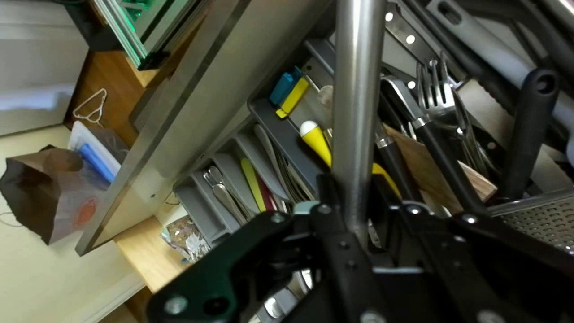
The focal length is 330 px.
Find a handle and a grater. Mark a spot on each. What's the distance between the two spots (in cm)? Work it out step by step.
Handle: at (541, 86), depth ~ 28.4 cm
Grater: at (539, 216), depth ~ 28.7 cm
Difference across the image ~ 11.2 cm
Depth difference = 28.7 - 28.4 = 0.3 cm
Distance = sqrt(difference across the image**2 + depth difference**2) = sqrt(11.2**2 + 0.3**2) = 11.2 cm
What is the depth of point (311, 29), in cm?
37.9
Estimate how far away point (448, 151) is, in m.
0.313
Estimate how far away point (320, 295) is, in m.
0.087
